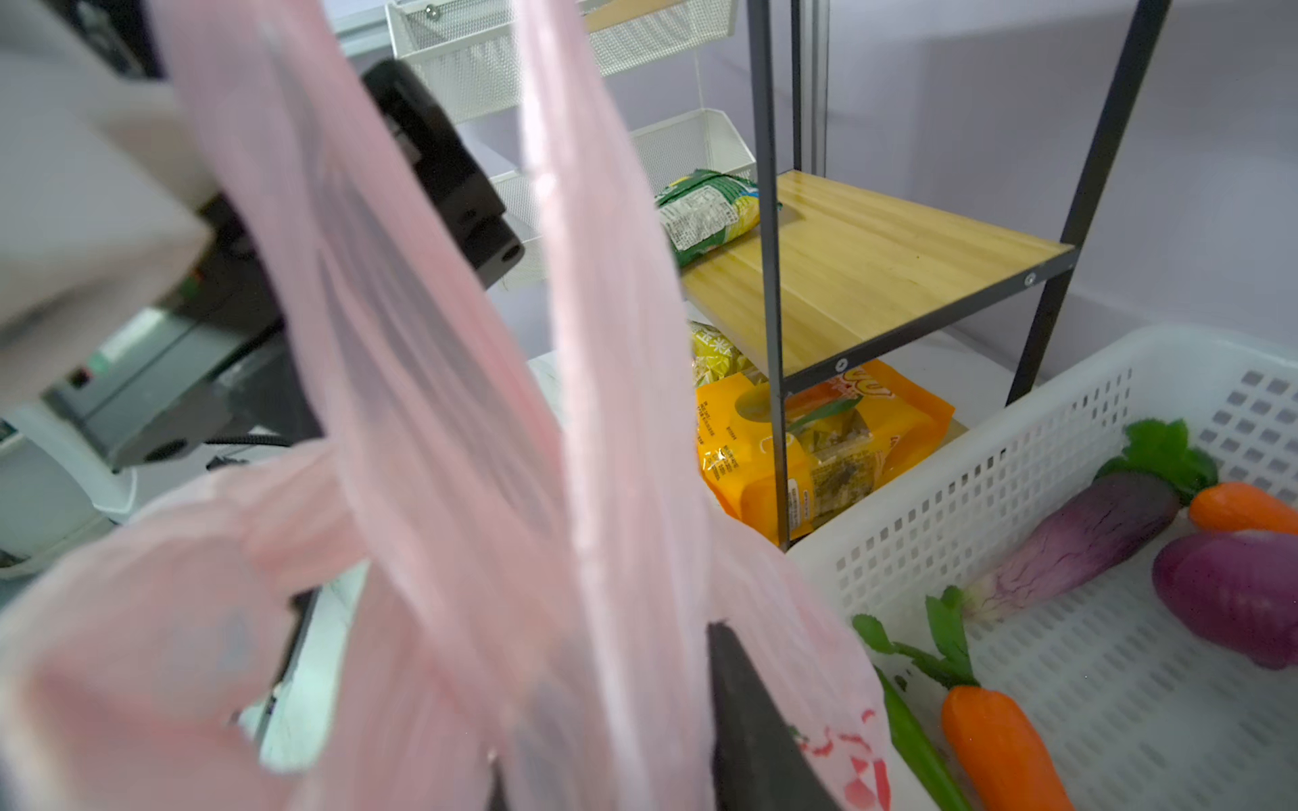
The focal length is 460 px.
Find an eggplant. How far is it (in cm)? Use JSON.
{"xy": [1097, 530], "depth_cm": 27.8}
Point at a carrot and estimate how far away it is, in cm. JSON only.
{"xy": [1002, 753], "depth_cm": 21.5}
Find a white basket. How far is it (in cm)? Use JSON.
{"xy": [1165, 722], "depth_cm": 23.5}
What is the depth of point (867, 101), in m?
0.55
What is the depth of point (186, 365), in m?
0.09
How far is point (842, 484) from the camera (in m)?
0.34
